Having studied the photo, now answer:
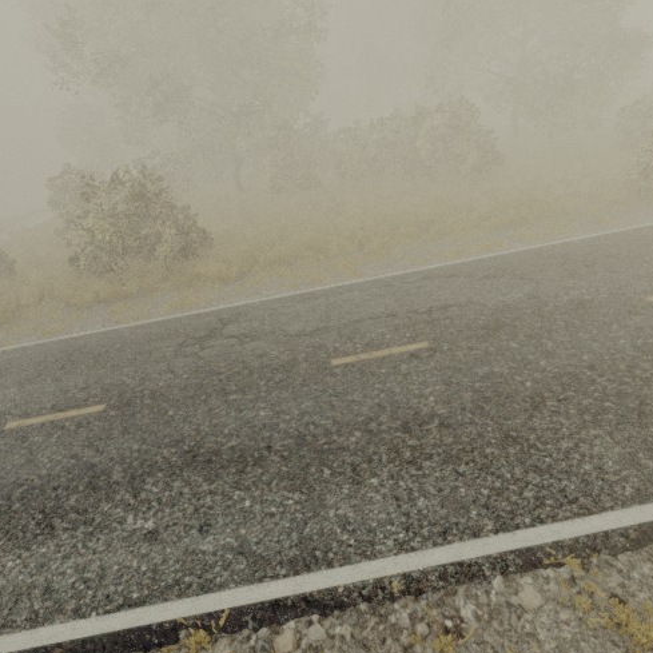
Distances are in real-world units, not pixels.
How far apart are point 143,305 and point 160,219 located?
10.8ft

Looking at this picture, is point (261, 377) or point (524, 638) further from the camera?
point (261, 377)

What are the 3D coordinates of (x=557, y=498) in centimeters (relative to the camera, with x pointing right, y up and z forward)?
(255, -188, 490)

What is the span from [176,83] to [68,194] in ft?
25.2

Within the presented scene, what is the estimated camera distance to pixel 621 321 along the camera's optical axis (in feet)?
24.2

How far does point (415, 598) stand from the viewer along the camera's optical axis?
440 centimetres

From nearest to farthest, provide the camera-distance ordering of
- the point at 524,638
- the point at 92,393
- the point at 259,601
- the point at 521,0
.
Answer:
the point at 524,638, the point at 259,601, the point at 92,393, the point at 521,0

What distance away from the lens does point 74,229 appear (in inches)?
579

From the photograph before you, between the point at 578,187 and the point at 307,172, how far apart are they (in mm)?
11668

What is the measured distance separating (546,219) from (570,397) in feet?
28.7

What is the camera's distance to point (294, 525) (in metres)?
5.10

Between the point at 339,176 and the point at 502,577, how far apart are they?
21945mm

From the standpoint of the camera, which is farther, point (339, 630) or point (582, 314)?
point (582, 314)

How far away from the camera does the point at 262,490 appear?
5569 mm

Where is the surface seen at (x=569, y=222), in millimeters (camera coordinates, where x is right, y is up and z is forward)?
(7133, 3094, 12475)

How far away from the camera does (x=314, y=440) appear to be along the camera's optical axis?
242 inches

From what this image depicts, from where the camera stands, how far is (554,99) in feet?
66.5

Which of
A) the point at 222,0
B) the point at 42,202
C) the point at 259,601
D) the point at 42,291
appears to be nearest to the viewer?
the point at 259,601

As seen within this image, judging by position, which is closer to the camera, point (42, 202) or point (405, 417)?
point (405, 417)

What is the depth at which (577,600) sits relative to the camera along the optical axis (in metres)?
4.13

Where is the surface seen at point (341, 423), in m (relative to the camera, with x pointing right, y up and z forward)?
(0.21, -1.40, 6.33)

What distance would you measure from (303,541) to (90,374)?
6098mm

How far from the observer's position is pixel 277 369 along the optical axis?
778 centimetres
